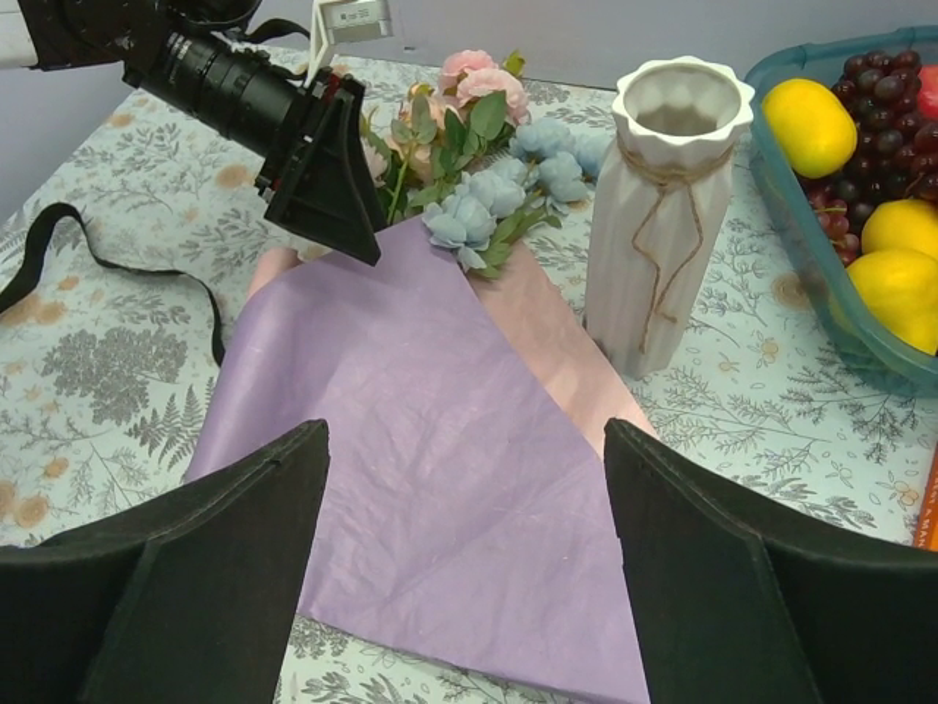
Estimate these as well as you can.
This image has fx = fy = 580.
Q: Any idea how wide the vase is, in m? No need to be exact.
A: 0.07 m.
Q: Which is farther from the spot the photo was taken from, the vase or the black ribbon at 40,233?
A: The black ribbon.
